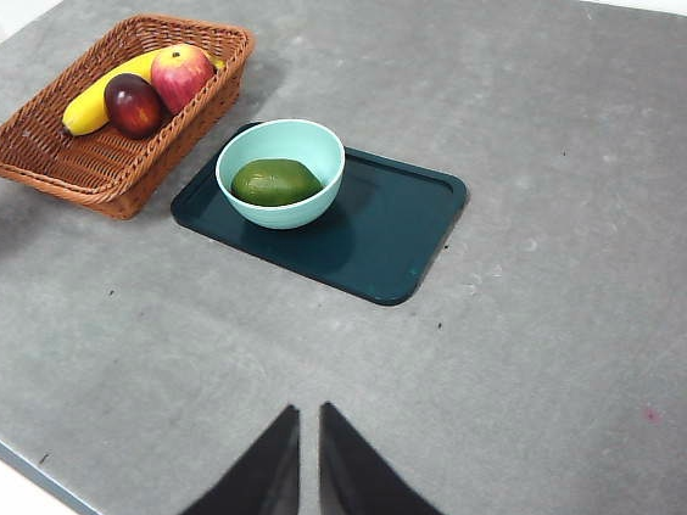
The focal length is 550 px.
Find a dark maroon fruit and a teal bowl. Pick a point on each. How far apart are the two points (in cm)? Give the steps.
Dark maroon fruit: at (130, 102), depth ≈ 58.6 cm
Teal bowl: at (291, 138), depth ≈ 53.7 cm
Difference across the image ≈ 17.9 cm
Depth difference = 58.6 − 53.7 = 4.9 cm
Straight-line distance = √(difference across the image² + depth difference²) = √(17.9² + 4.9²) = 18.6 cm
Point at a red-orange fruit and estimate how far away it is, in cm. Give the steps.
Location: (182, 76)
Edges: (158, 94), (203, 50)
Size in the image = √((203 − 158)² + (94 − 50)²) = 63 px
Actual size ≈ 7.1 cm
Depth = focal length × actual size / size in the image = 550 × 7.1 / 63 = 62.0 cm
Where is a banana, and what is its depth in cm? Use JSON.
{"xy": [98, 100], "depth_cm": 60.9}
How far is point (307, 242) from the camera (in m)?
0.518
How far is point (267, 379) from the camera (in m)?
0.443
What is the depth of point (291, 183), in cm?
50.2
